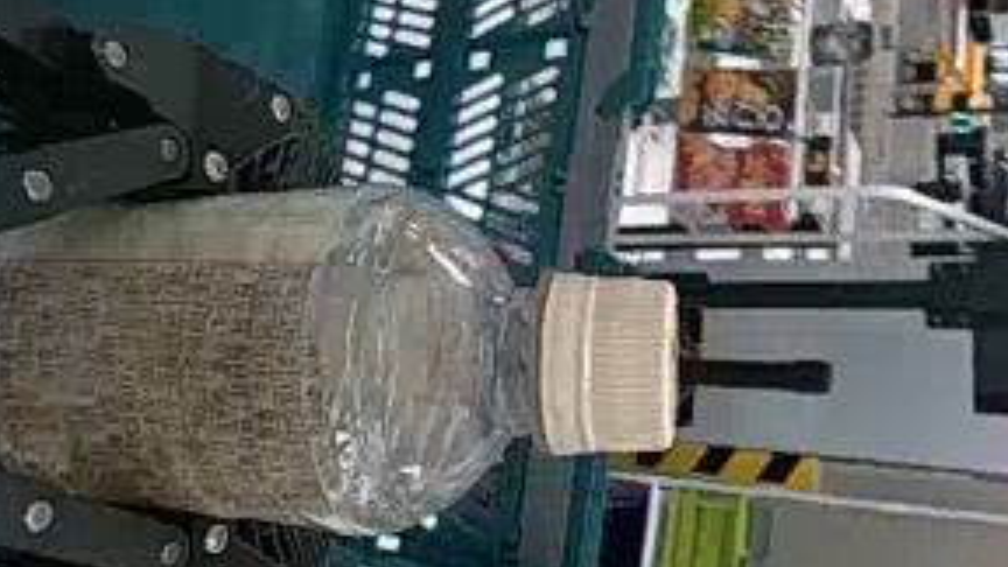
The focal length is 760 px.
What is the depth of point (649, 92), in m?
0.406
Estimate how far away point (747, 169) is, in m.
1.461
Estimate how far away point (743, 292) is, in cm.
140.9
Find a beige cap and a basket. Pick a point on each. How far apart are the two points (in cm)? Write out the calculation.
Beige cap: pixel (610, 348), depth ≈ 13.6 cm
Basket: pixel (432, 26), depth ≈ 48.5 cm
Difference across the image ≈ 23.8 cm
Depth difference = 48.5 - 13.6 = 34.9 cm
Straight-line distance = sqrt(difference across the image^2 + depth difference^2) = sqrt(23.8^2 + 34.9^2) = 42.2 cm
